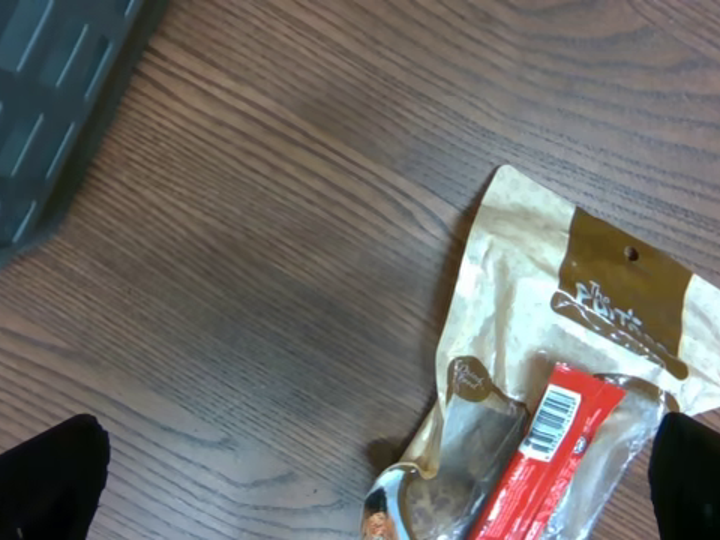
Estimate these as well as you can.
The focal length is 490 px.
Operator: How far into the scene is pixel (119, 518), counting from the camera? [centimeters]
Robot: roughly 26.3cm
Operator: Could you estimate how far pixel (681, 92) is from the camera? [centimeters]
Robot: roughly 23.4cm
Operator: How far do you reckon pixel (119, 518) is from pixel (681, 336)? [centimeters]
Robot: roughly 30.2cm
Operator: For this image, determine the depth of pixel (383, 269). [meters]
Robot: roughly 0.246m
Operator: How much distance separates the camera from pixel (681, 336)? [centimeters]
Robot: roughly 22.4cm
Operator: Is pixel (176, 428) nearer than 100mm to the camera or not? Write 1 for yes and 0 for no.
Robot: 0
